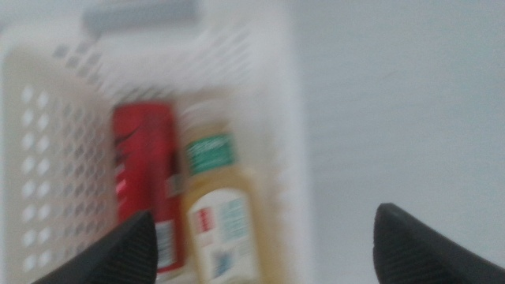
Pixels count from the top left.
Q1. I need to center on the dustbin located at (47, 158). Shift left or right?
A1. left

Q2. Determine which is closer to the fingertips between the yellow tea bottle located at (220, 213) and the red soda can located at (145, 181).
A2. yellow tea bottle

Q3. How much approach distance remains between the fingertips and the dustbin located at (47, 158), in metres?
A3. 0.132

